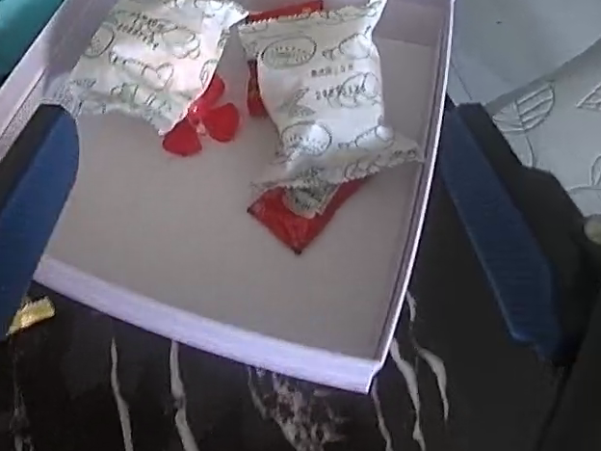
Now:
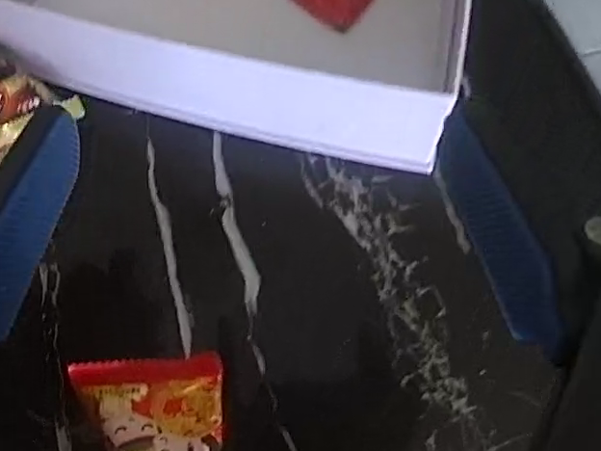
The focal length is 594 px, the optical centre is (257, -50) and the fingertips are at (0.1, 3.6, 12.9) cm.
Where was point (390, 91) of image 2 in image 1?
[325, 355]
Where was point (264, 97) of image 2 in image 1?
[212, 337]
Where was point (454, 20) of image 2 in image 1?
[397, 270]
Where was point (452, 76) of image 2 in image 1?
[387, 330]
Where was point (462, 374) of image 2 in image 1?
out of view
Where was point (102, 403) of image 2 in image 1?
out of view
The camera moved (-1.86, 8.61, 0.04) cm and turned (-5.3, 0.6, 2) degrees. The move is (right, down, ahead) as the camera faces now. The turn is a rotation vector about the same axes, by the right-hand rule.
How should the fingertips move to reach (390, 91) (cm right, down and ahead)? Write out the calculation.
Match in image 1: (325, 355)
Lens distortion: too large to triangulate
Depth ~ 19.9 cm
Right of the camera ~ 4.6 cm
Down from the camera ~ 4.9 cm
From the fingertips = (right, down, depth) - fingertips = (4.6, 4.9, 19.9) - (0.1, 3.6, 12.9) = (4.5, 1.3, 7.0) cm
Would closing now pinch that exact spot? no
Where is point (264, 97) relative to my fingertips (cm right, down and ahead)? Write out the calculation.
Match in image 1: (212, 337)
Lens distortion: too large to triangulate
Depth ~ 22.5 cm
Right of the camera = (x - centre x) * depth / focal length = (264 - 257) * 22.5 / 594 = 0.3 cm
Down from the camera = (y - centre y) * depth / focal length = (97 - (-50)) * 22.5 / 594 = 5.6 cm
From the fingertips = (right, down, depth) - fingertips = (0.3, 5.6, 22.5) - (0.1, 3.6, 12.9) = (0.2, 2.0, 9.6) cm
Would closing now pinch that exact spot? no
